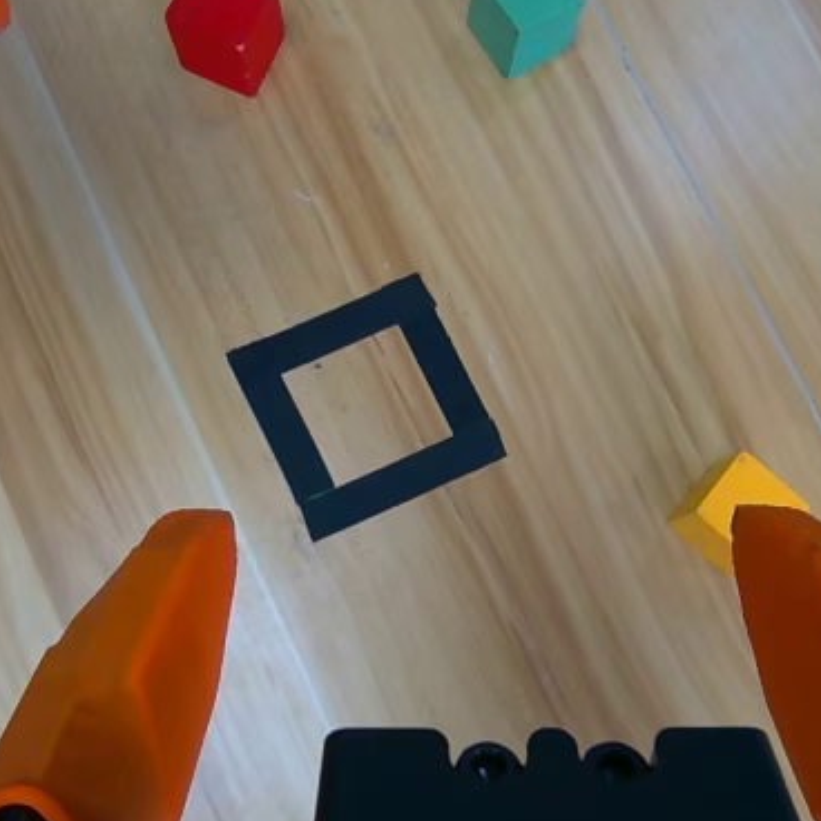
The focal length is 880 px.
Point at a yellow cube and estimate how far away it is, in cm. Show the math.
Pixel: (744, 480)
Endpoints: (701, 547), (774, 475)
Span in pixels = √((774 - 701)² + (547 - 475)²) = 103 px
Real span ≈ 4.6 cm
Depth = focal length · real span / span in pixels = 880 · 4.6 / 103 = 39.3 cm
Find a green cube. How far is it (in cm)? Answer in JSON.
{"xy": [525, 12], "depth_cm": 42.1}
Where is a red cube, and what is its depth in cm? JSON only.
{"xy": [221, 18], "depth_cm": 40.7}
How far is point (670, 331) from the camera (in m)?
0.444
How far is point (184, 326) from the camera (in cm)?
42.4
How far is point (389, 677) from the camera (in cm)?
40.7
